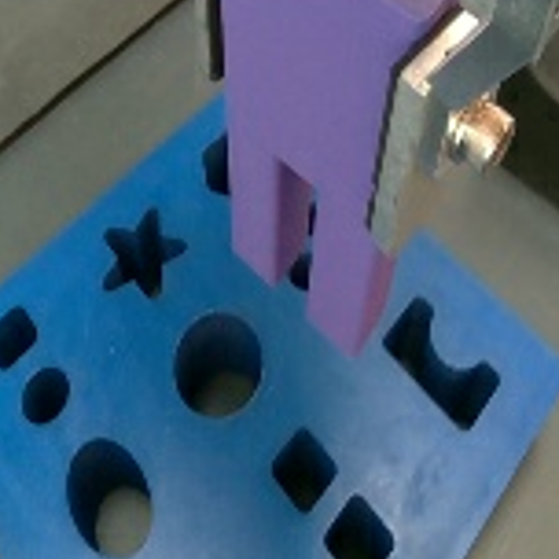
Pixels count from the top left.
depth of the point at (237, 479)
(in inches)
The estimated depth of the point at (237, 479) from the camera is 10.1 in.
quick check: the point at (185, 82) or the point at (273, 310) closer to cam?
Between the point at (185, 82) and the point at (273, 310), the one that comes first in depth is the point at (273, 310).
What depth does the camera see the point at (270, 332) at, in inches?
Along the camera's viewing axis, the point at (270, 332) is 11.3 in out.
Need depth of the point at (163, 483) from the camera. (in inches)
From where the picture was taken, the point at (163, 483) is about 10.0 in away.
